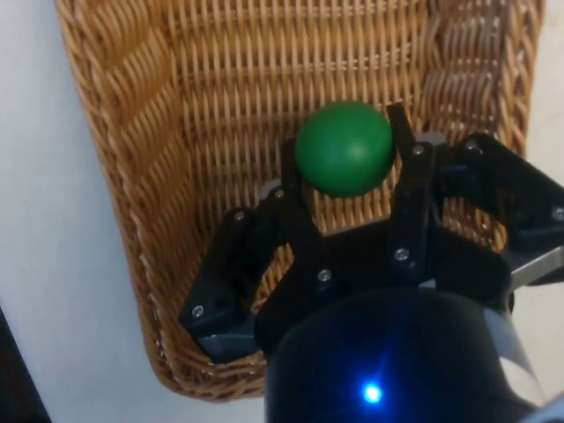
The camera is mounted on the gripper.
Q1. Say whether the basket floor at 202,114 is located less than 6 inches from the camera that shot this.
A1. No

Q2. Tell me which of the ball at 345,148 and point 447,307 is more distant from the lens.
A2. ball at 345,148

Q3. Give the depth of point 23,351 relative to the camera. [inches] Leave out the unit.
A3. 14.3

